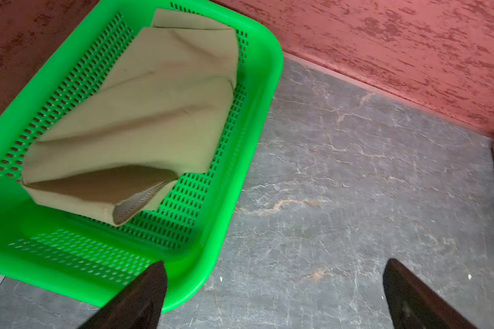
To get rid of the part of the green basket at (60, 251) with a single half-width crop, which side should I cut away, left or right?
Left.
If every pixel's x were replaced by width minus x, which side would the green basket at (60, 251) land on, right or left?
Right.
